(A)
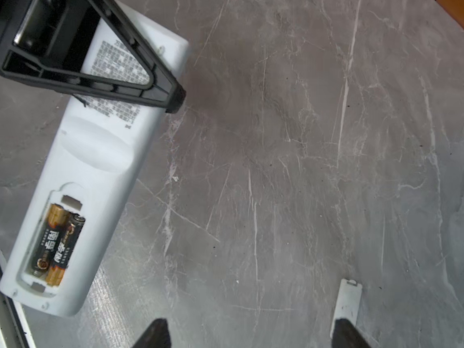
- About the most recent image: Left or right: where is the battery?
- Left.
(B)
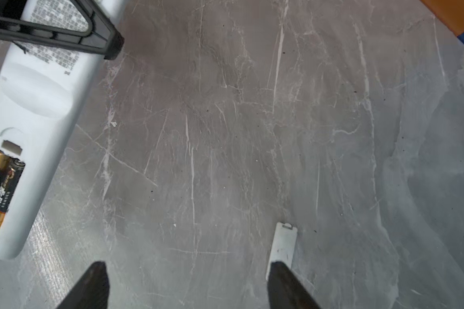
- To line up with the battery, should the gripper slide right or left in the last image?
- Left.
